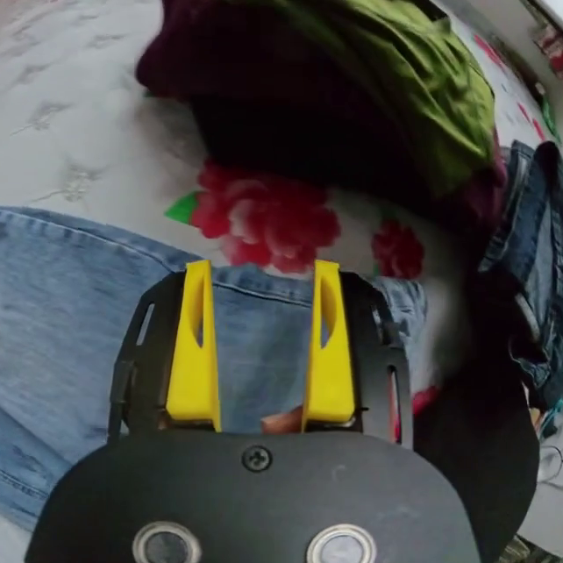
the point at (266, 188) distance to camera - 20.7 cm
the point at (169, 215) ↔ the point at (469, 277) distance - 36.2 cm
closer one (the point at (469, 277), the point at (169, 215)) - the point at (169, 215)
closer to camera (the point at (357, 69) vs the point at (249, 261)) - the point at (357, 69)
the point at (118, 172) depth from viewpoint - 17.2 cm
distance between the point at (266, 188) and the point at (249, 261) - 6.7 cm
